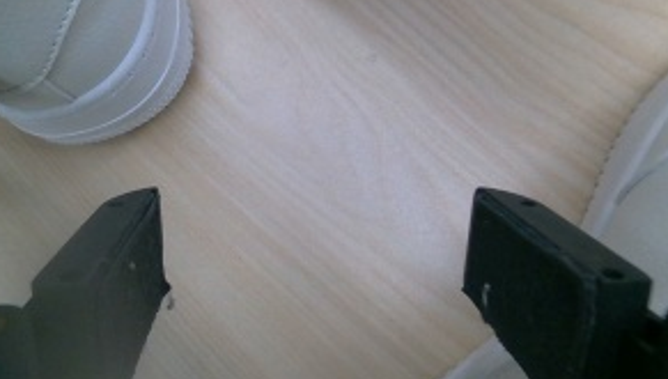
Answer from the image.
Can you tell me which is farther away, the spot at pixel 239,311 or the spot at pixel 632,338?

The spot at pixel 239,311.

hey which is further back, the spot at pixel 35,99 or the spot at pixel 464,318

The spot at pixel 464,318.

How far is the spot at pixel 448,370 from me, looking through this camera?

7.1 in.

At what distance from the camera does the spot at pixel 448,157 appear?

7.7 in.

Camera distance of the spot at pixel 72,138?

6.7 in.

